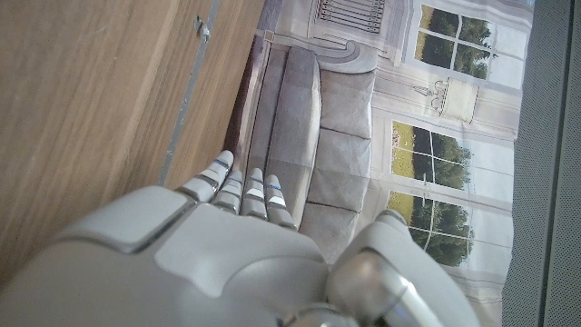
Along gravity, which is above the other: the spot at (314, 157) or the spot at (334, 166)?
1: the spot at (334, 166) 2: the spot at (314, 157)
1
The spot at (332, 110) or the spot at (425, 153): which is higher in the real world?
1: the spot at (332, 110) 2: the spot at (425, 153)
2
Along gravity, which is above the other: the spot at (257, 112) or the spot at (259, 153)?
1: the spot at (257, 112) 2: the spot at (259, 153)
2
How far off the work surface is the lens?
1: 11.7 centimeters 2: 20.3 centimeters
1
